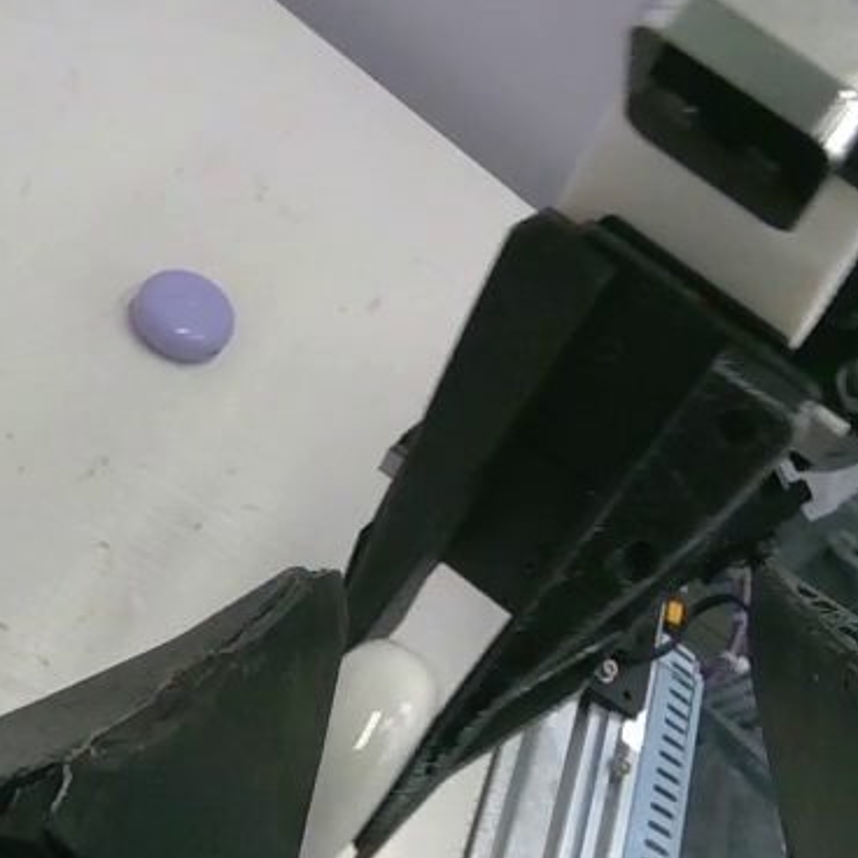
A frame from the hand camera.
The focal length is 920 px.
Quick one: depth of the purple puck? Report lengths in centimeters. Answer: About 45.6 cm
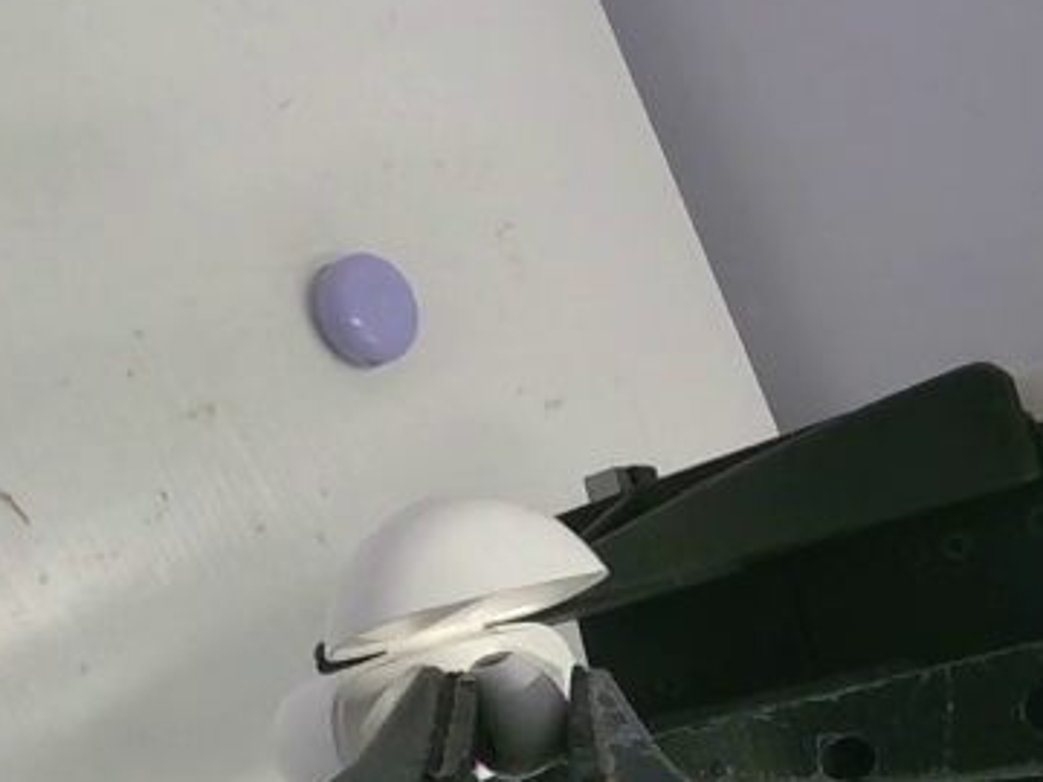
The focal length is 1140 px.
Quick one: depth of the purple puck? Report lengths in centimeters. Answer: About 49.2 cm
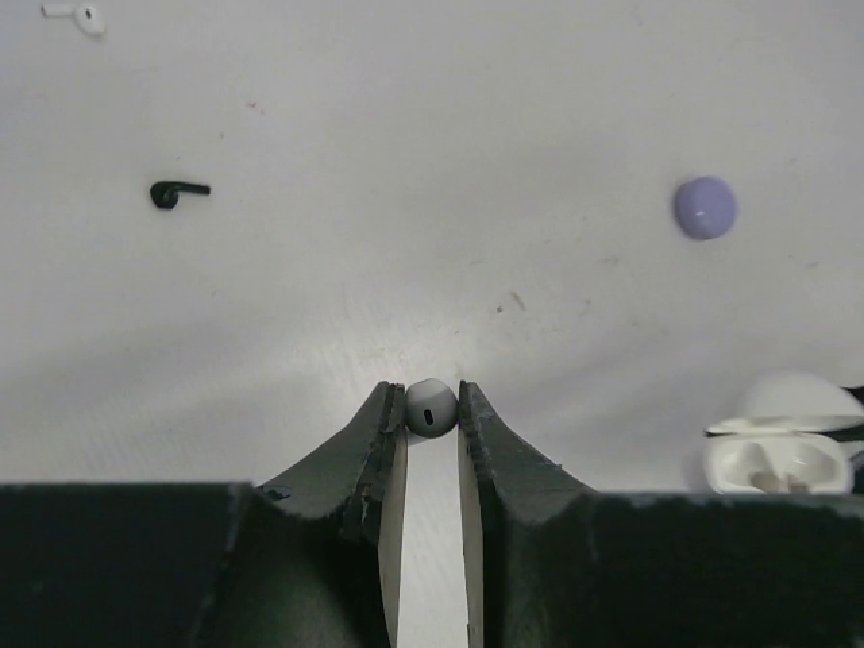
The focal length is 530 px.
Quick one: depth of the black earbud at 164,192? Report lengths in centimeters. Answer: About 30.6 cm
